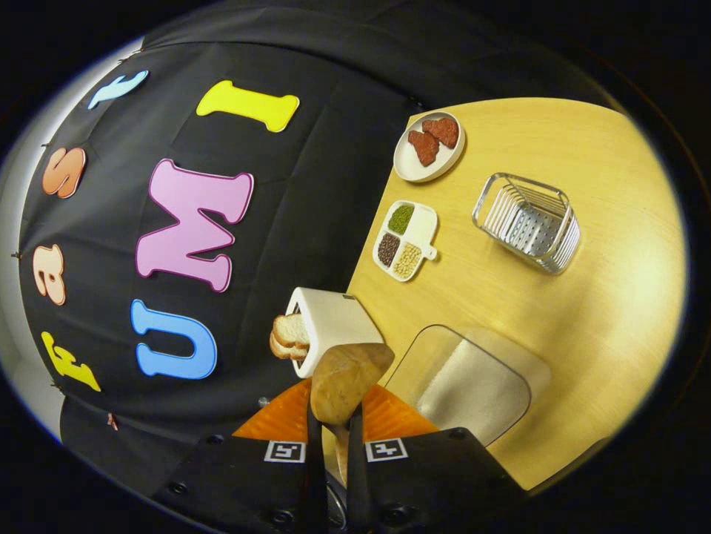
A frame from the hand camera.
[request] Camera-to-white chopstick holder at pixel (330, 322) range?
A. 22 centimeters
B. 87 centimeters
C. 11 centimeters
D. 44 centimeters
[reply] D
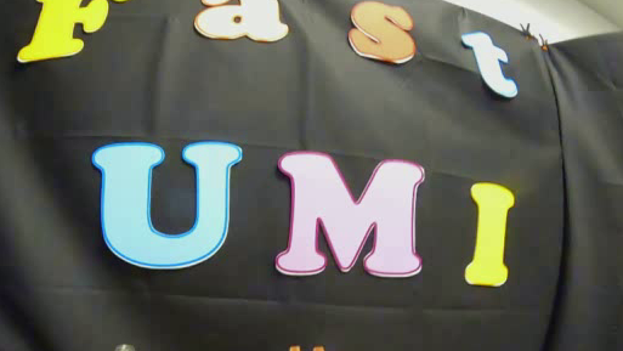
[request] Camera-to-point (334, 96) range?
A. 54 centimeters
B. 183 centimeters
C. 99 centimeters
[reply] C
